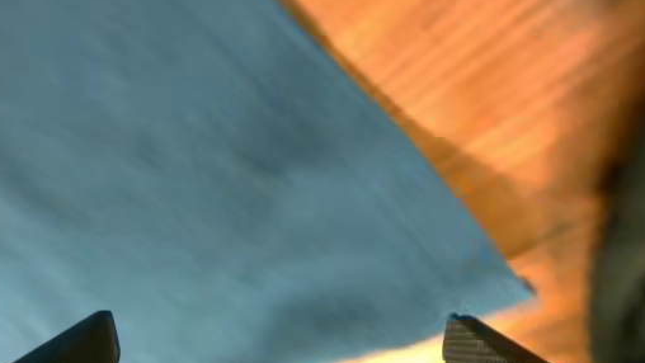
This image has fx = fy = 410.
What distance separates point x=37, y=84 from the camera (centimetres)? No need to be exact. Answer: 11 cm
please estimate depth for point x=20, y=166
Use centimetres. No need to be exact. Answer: 13 cm
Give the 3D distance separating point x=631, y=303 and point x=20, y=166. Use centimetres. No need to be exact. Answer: 20 cm
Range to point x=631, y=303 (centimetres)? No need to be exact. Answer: 13 cm
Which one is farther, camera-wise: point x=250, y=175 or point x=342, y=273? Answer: point x=342, y=273
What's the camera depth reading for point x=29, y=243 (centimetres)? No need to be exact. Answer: 16 cm
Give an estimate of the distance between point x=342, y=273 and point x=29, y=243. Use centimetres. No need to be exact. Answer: 13 cm
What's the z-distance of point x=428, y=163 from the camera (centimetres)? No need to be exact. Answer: 12 cm
